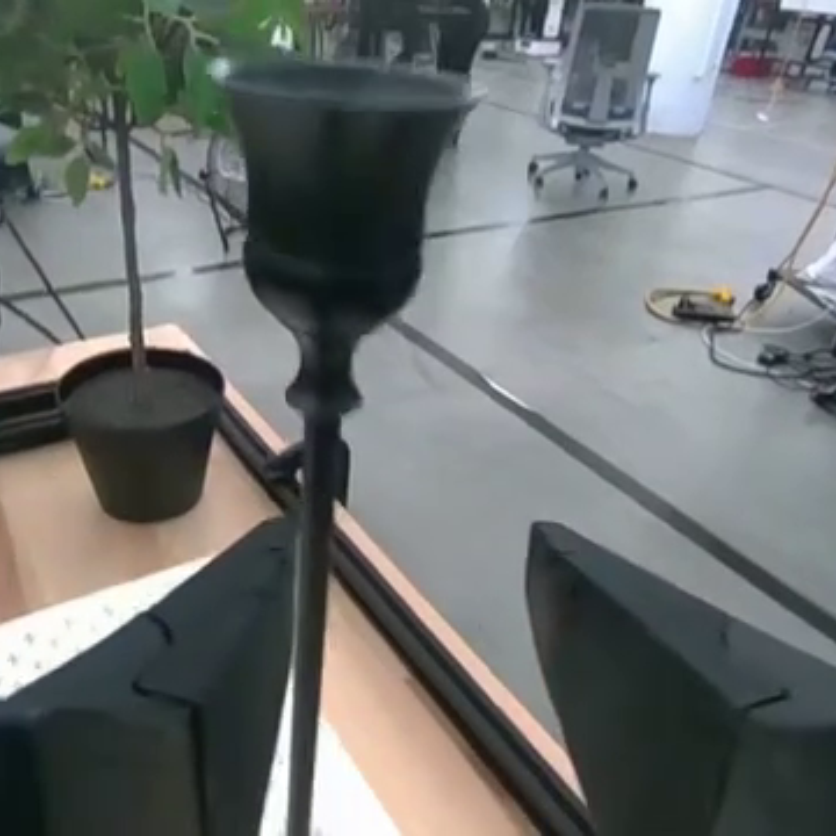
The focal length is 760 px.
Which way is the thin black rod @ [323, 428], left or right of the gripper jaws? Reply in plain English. With the gripper as reference, the thin black rod @ [323, 428] sits to the left.
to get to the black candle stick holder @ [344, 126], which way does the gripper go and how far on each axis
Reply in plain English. In the end effector's own frame, reaching the black candle stick holder @ [344, 126] takes a move of 11mm left, 57mm up and 8mm back.
